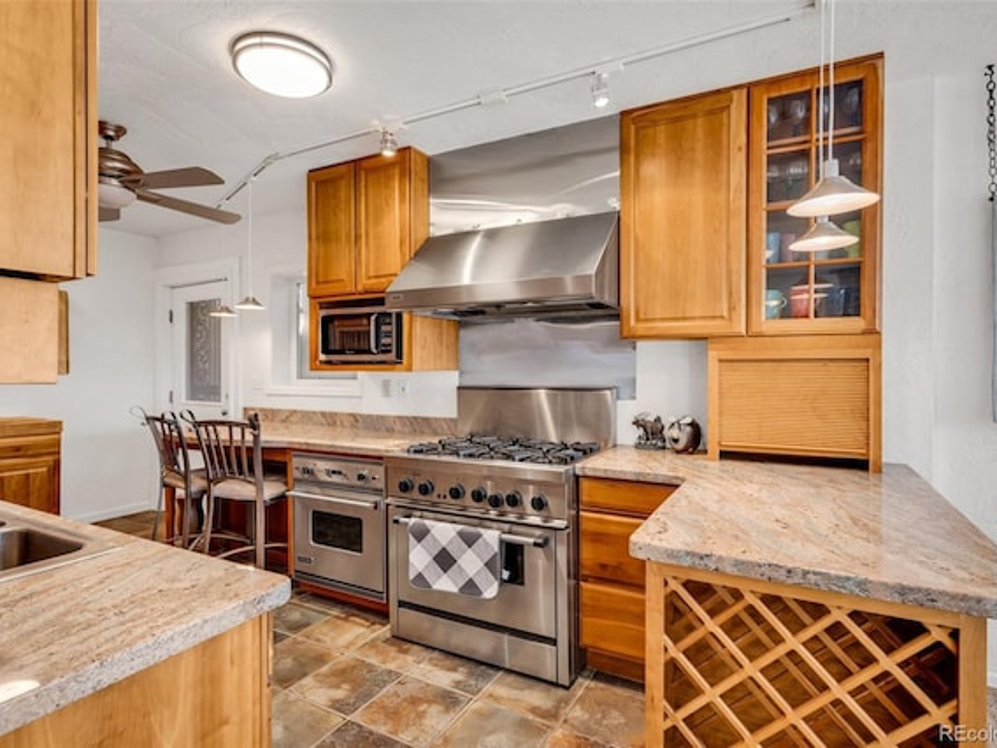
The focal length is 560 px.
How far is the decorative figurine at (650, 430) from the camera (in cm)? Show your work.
Endpoints: (648, 412), (648, 448)
True span ≈ 17.8 cm
Span in the image = 448 - 412 = 36 px
Distance from the camera = focal length * true span / span in the image = 560 * 17.8 / 36 = 276.9 cm
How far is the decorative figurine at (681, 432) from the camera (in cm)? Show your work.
Endpoints: (682, 416), (682, 453)
True span ≈ 17.1 cm
Span in the image = 453 - 416 = 37 px
Distance from the camera = focal length * true span / span in the image = 560 * 17.1 / 37 = 258.8 cm
